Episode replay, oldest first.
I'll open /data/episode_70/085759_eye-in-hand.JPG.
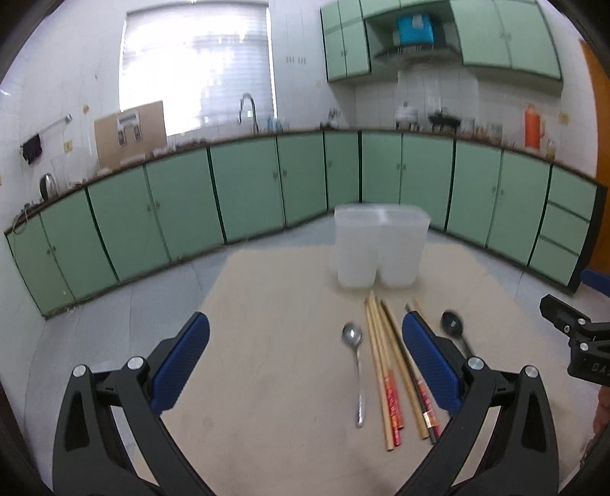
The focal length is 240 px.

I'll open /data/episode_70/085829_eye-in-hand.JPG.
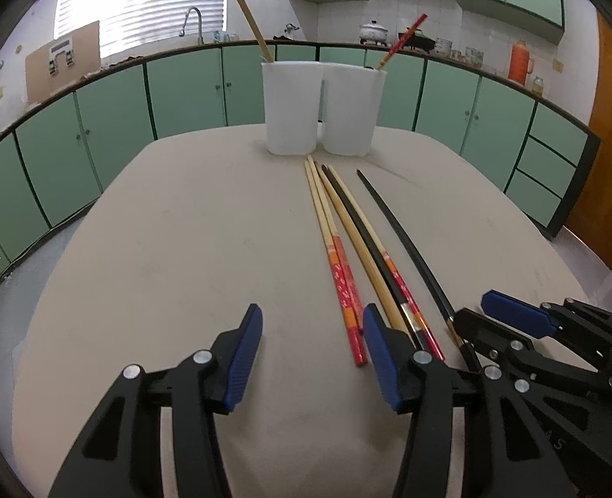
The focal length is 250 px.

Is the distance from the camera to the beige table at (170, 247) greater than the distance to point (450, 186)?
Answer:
No.
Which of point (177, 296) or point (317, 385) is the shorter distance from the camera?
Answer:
point (317, 385)
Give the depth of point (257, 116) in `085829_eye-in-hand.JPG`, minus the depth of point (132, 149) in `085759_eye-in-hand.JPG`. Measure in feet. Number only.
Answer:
1.5
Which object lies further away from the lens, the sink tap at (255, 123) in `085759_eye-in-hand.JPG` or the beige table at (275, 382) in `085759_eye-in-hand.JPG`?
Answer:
sink tap
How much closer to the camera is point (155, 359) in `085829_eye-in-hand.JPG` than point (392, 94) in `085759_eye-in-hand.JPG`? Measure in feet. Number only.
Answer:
6.2
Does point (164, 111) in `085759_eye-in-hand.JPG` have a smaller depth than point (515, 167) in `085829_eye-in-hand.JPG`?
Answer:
No.
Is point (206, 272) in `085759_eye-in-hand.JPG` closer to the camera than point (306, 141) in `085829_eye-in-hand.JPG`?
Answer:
No.
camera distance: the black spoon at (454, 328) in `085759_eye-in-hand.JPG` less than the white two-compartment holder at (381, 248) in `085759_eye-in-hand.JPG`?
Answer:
Yes.
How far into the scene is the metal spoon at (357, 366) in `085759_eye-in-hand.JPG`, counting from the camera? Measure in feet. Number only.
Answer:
0.8
